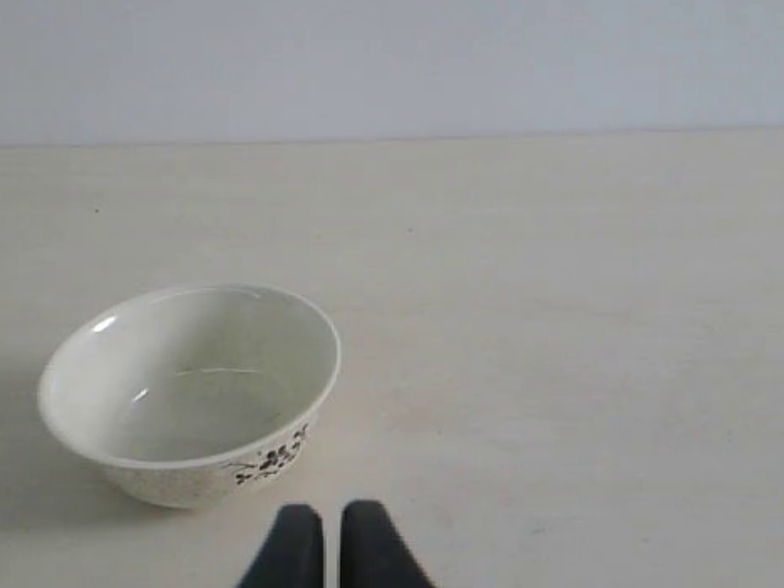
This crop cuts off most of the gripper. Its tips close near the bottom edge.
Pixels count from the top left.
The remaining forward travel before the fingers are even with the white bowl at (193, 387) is 0.270 meters.
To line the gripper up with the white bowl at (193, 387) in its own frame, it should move 0.065 meters to the left and 0.090 meters down.
